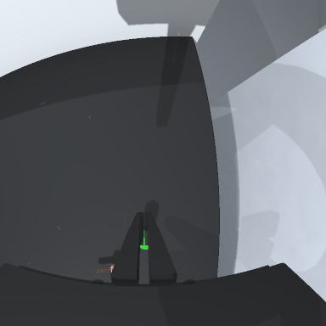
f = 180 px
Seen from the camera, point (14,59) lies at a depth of 14 cm.
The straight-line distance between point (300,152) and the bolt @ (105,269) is 40 cm.
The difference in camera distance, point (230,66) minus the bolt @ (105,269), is 89 cm.
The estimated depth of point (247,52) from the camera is 109 cm.
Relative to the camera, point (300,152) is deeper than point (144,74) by 10 cm.
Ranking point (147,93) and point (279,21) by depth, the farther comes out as point (279,21).
